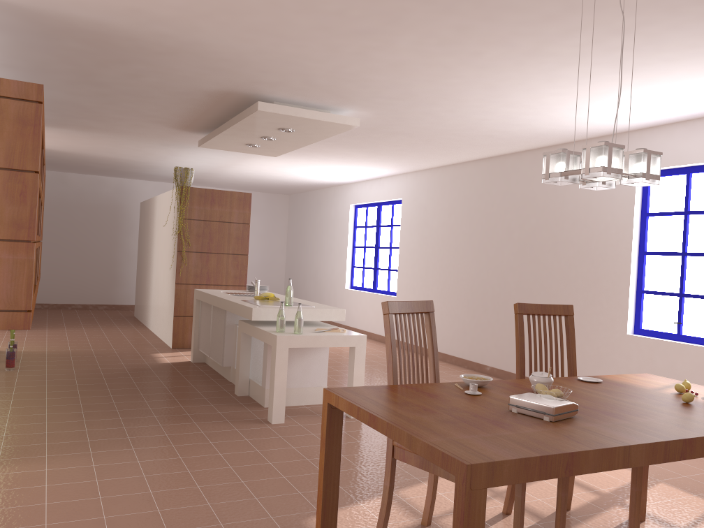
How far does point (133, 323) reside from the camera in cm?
982

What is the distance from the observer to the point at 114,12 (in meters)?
3.36

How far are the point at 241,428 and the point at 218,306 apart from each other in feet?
5.80

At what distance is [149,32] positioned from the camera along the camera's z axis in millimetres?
3644

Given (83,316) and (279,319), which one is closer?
(279,319)

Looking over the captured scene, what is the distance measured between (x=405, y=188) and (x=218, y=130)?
3.58 meters

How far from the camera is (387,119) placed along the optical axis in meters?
5.54

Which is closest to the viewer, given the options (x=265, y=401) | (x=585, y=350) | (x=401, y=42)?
(x=401, y=42)

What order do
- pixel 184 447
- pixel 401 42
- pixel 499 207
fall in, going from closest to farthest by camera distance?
pixel 401 42, pixel 184 447, pixel 499 207

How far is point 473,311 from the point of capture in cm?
737

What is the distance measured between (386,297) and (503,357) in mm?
2708

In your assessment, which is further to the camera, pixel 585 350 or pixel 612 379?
pixel 585 350

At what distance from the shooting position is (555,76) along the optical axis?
404cm

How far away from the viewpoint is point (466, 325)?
294 inches

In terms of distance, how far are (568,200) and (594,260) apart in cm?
70

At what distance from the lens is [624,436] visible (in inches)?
75.1

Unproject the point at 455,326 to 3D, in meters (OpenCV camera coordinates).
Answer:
(1.28, 0.77, 7.68)

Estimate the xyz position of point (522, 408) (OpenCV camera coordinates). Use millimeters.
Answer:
(581, 493, 2117)

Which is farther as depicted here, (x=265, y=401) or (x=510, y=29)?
(x=265, y=401)

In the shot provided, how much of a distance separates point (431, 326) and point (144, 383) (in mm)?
3584

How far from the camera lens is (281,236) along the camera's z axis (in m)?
13.2

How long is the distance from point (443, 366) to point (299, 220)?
19.6ft

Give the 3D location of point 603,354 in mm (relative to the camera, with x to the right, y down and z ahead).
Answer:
(2283, 823, 5637)
